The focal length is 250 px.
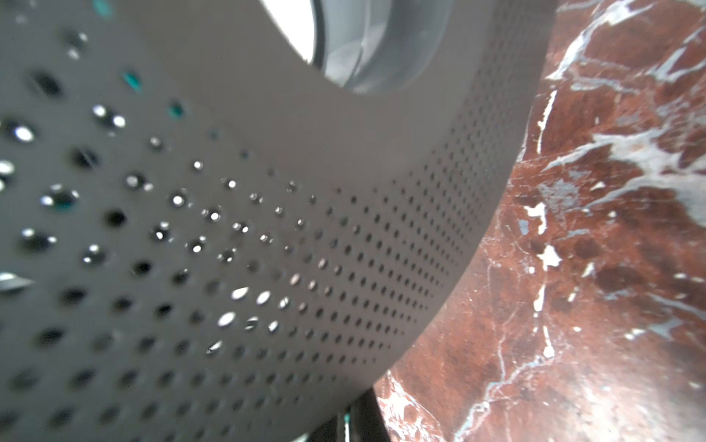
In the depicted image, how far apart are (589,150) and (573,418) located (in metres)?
0.122

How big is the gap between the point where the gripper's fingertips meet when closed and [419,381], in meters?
0.149

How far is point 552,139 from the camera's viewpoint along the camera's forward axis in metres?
0.136

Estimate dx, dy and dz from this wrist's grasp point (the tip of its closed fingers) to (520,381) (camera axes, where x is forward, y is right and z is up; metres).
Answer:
(0.047, 0.102, -0.034)

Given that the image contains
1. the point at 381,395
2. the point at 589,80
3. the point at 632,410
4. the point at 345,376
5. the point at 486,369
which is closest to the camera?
the point at 345,376

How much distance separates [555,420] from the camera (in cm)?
12.6

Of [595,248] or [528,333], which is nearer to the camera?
[595,248]

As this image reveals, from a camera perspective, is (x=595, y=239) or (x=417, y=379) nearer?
(x=595, y=239)

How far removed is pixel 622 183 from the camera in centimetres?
11.1

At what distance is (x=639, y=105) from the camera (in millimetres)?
109

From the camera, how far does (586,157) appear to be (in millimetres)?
123

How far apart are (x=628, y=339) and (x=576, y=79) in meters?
0.119

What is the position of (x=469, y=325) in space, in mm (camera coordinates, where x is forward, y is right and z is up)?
(172, 87, -66)

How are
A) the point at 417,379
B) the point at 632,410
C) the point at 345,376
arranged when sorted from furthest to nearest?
1. the point at 417,379
2. the point at 632,410
3. the point at 345,376

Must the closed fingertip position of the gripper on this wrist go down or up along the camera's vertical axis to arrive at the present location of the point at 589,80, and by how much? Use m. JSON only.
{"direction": "up", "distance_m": 0.117}

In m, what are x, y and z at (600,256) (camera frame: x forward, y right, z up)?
(0.116, 0.120, -0.015)

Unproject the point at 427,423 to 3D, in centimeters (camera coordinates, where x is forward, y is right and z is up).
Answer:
(19.6, 6.7, -14.8)

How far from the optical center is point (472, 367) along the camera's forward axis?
16.7 cm

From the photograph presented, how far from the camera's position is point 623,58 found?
115mm

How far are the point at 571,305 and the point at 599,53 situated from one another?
4.60 inches

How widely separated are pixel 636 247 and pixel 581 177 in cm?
3.6

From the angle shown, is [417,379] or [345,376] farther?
[417,379]

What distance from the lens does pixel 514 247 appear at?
0.150 meters

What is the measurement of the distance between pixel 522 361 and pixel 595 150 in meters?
0.111

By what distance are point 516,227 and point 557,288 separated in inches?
1.44

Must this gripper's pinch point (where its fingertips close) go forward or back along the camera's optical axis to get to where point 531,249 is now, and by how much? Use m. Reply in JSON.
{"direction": "forward", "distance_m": 0.047}

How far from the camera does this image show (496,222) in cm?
16.0
